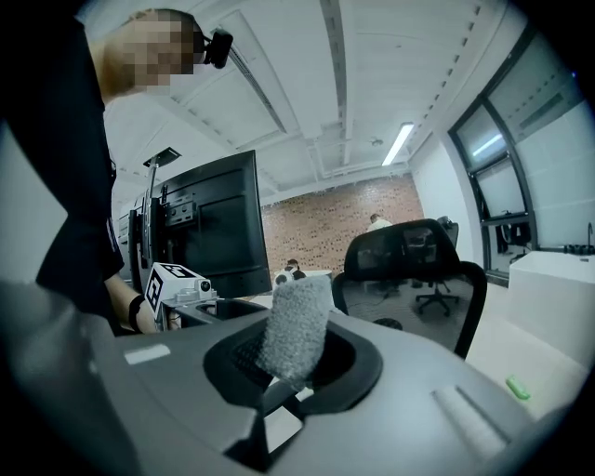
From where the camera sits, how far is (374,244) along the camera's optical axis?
0.45 meters

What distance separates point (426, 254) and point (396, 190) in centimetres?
357.2

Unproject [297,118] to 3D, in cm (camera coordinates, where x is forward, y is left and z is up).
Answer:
(135.2, 1.7, 140.9)

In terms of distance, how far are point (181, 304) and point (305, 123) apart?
199.6 cm

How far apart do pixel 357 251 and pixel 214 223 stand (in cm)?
61.6

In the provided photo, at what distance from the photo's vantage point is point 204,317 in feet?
0.42

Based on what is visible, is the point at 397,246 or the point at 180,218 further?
the point at 180,218

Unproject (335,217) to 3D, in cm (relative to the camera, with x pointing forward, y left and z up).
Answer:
(333.9, -87.1, 52.0)

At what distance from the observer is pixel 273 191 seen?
3.48 metres

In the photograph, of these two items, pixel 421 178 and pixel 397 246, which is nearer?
pixel 397 246

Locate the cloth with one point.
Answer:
(295, 327)

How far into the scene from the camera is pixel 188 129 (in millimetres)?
1199

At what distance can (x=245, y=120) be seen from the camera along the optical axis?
1518 millimetres

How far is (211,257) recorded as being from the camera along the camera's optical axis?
1.867 ft

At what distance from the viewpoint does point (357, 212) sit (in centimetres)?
321.0

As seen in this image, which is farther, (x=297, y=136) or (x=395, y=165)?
(x=395, y=165)

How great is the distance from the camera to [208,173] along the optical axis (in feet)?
2.00

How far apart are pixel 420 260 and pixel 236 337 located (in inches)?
19.21
